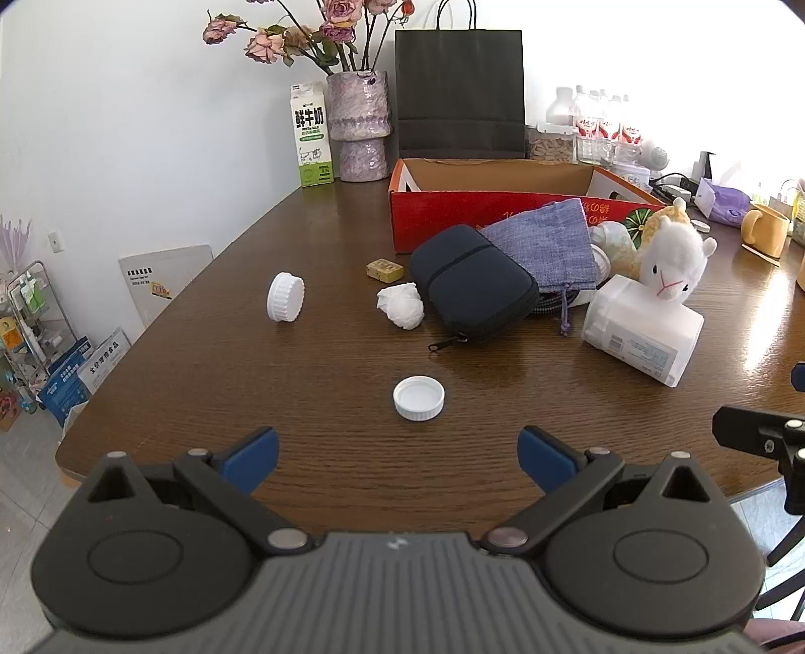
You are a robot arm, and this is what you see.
Of the frosted plastic container seen at [647, 332] and the tissue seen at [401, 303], the more compact one in real life is the tissue.
toward the frosted plastic container seen at [647, 332], the camera-relative depth direction for the red cardboard box seen at [434, 196]: closer
In the frame, the red cardboard box seen at [434, 196] relative to the frosted plastic container seen at [647, 332] is on the left.
The photo shows the frosted plastic container seen at [647, 332], relative to the tissue, on the right.
Sliding the frosted plastic container seen at [647, 332] over to the red cardboard box seen at [434, 196] would move it in the image in this vertical direction: up.
The tissue is the target; the vertical direction the red cardboard box seen at [434, 196] needs to travel in the image is down.
